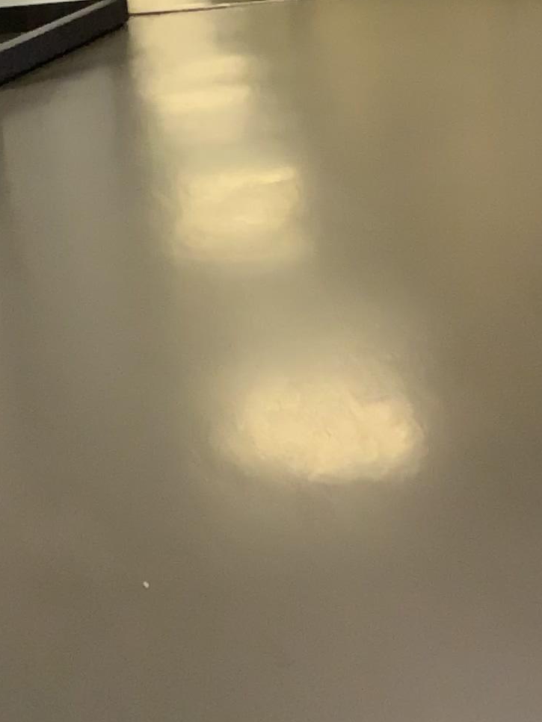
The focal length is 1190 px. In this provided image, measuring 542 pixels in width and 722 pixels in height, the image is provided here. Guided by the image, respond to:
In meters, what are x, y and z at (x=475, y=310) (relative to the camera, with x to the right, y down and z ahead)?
(0.36, -0.09, 2.08)

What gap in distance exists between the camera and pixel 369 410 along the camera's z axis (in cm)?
179

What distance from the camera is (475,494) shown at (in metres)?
1.59

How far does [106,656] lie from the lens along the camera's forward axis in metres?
1.35

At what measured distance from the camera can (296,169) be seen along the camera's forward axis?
2.76m

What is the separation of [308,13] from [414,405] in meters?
2.71

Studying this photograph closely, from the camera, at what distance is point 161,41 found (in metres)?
3.91

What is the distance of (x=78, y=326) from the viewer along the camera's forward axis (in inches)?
82.2

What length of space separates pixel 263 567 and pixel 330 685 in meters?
0.22

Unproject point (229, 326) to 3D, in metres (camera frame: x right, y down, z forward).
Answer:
(-0.07, -0.06, 2.06)

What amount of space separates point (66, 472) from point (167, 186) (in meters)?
1.15

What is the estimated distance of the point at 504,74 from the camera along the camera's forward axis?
3.37 metres

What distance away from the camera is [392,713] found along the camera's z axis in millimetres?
1261

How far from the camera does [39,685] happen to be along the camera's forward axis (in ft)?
4.31

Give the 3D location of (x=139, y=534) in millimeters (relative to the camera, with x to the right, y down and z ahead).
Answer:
(-171, 224, 1555)
